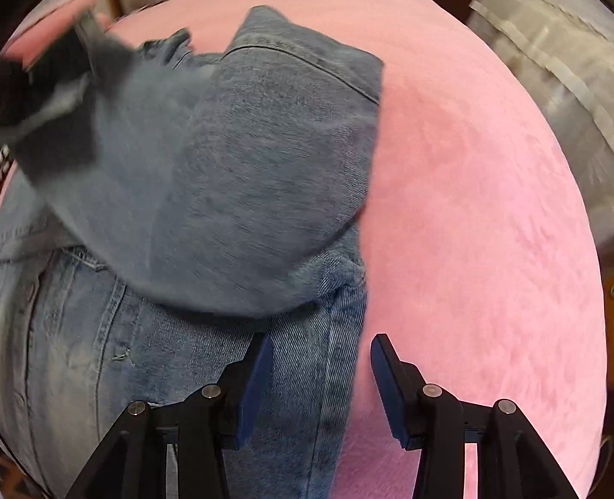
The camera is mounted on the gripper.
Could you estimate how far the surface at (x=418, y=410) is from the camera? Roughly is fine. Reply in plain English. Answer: That's 0.07 m.
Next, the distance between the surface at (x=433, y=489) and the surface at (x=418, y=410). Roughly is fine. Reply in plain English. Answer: It comes to 0.03 m.
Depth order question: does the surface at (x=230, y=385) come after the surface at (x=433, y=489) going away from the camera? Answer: Yes.
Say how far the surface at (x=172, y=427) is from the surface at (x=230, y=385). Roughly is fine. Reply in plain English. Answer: 0.03 m
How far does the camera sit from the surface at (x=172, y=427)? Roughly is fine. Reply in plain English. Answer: Looks like 0.06 m.
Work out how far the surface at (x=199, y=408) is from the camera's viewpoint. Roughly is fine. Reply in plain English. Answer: About 0.06 m.
